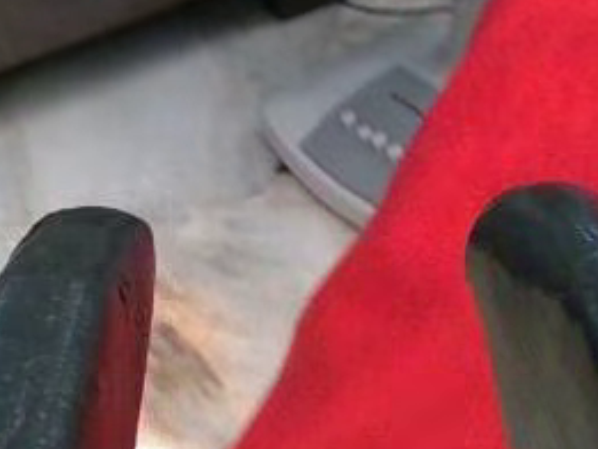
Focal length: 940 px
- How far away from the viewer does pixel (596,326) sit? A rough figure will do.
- Approx. 7 cm
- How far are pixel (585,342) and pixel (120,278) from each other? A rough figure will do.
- Approx. 4 cm
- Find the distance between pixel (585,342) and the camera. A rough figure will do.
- Approx. 7 cm
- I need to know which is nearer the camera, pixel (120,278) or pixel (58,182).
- Pixel (120,278)
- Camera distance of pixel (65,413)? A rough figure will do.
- Approx. 6 cm
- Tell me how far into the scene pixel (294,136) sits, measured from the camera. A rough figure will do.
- Approx. 78 cm
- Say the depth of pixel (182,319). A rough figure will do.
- Approx. 70 cm
